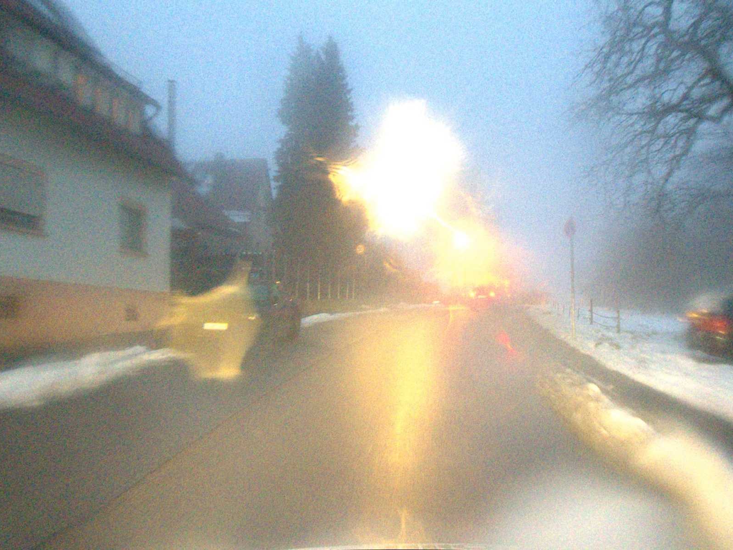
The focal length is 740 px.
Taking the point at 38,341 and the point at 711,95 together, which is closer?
the point at 711,95

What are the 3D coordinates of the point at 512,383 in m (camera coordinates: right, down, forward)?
(2.10, 1.49, 10.58)

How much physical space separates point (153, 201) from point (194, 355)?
7891 mm

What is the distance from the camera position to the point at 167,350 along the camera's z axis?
14.2m

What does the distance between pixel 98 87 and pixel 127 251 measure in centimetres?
395

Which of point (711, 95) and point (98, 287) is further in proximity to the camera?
point (98, 287)

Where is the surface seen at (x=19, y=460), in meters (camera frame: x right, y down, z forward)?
(-2.84, 1.45, 6.20)

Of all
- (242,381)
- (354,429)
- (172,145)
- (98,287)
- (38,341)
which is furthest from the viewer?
(172,145)

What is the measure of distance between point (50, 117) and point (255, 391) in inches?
372

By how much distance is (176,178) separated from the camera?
73.1 feet

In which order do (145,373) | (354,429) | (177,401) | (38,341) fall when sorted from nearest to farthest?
1. (354,429)
2. (177,401)
3. (145,373)
4. (38,341)

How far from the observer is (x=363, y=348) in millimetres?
16174

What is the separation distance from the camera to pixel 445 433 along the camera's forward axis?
23.7 ft

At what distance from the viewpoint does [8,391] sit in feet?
31.4

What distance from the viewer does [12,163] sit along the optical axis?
14.9 m

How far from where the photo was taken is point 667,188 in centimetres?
1482

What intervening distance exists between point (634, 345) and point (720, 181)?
217 inches

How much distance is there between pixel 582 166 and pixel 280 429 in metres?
8.42

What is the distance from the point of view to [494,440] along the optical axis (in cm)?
700

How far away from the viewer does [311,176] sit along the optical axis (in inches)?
1698

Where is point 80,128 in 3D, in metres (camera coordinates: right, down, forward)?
(-6.34, -3.10, 16.68)

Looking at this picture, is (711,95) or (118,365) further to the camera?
(711,95)

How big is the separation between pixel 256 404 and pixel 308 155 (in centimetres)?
3560
